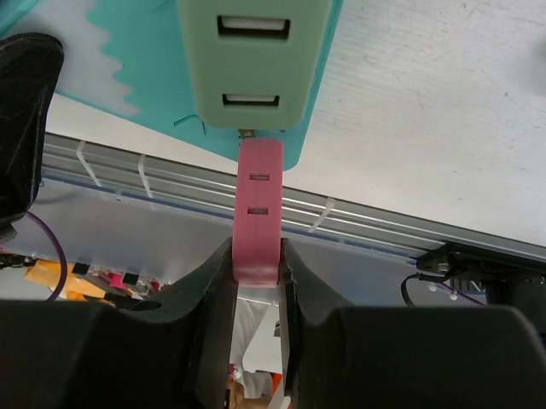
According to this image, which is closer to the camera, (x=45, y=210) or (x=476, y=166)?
(x=476, y=166)

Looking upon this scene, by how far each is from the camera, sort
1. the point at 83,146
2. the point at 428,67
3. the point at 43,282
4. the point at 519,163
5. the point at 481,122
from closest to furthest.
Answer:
the point at 428,67, the point at 481,122, the point at 519,163, the point at 83,146, the point at 43,282

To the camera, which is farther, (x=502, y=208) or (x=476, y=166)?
(x=502, y=208)

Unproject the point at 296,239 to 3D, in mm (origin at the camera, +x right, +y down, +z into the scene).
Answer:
(26, 33, 370)

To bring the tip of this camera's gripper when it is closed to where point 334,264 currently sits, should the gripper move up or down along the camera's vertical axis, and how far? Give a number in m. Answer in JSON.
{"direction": "down", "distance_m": 0.055}

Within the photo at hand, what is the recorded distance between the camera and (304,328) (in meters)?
0.042

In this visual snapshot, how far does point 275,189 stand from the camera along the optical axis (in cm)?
11.9

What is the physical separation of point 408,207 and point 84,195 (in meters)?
0.330

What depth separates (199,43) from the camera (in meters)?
0.072

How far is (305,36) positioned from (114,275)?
0.850m

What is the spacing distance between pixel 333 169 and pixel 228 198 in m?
0.117

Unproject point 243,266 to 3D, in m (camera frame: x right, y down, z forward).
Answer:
(-0.010, 0.020, 0.115)

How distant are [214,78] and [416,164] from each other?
0.172m

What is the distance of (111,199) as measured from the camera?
0.362 m

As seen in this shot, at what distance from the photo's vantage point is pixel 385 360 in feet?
0.102

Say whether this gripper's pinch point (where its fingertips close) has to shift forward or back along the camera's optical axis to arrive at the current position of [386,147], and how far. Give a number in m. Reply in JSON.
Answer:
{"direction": "forward", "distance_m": 0.055}

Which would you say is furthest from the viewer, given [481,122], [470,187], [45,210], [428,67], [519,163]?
[45,210]

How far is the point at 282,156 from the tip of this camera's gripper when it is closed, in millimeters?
46

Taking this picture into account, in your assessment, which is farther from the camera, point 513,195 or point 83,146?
point 83,146

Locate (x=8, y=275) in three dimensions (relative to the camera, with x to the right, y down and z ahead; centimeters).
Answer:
(-124.2, 31.0, 154.7)

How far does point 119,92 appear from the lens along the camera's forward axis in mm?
132

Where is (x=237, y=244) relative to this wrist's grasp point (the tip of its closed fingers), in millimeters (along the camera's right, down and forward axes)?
(-6, -4, -34)

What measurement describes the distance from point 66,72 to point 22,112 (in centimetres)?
2.2

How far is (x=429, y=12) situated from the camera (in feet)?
0.414

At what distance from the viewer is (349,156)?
0.718ft

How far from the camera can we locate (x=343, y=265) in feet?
1.419

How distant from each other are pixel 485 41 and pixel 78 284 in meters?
1.393
